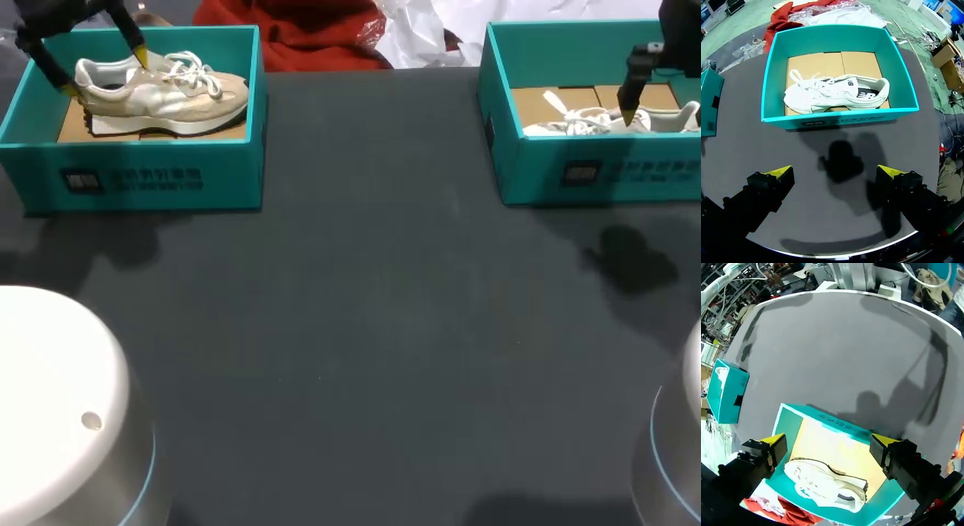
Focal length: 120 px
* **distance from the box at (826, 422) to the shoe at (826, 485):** 19.6 cm
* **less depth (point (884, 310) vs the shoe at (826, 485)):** the shoe at (826, 485)
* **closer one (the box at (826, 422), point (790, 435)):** the box at (826, 422)
